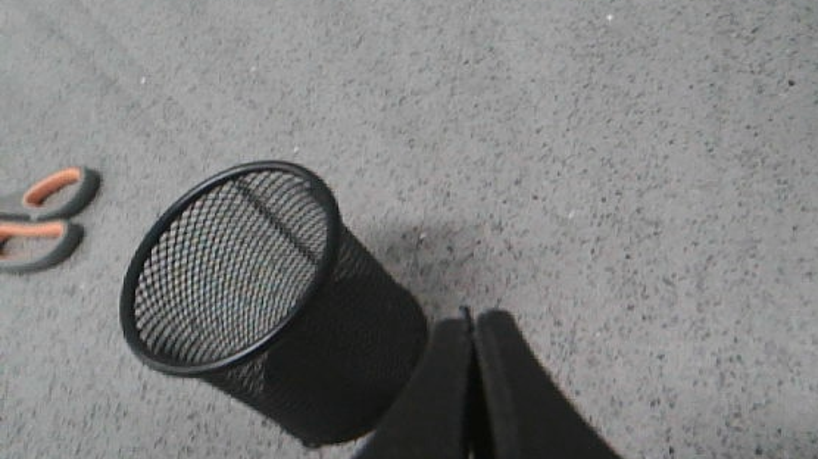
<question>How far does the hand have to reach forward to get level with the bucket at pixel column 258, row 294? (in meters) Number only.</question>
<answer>0.197</answer>
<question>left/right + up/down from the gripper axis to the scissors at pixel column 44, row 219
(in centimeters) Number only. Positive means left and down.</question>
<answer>(26.9, 11.8)</answer>
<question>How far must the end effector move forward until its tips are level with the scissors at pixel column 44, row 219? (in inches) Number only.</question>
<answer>12.9</answer>
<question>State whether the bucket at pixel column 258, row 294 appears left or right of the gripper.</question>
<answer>left</answer>
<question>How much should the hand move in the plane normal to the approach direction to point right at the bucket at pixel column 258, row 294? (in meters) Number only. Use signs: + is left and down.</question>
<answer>(0.099, 0.099)</answer>
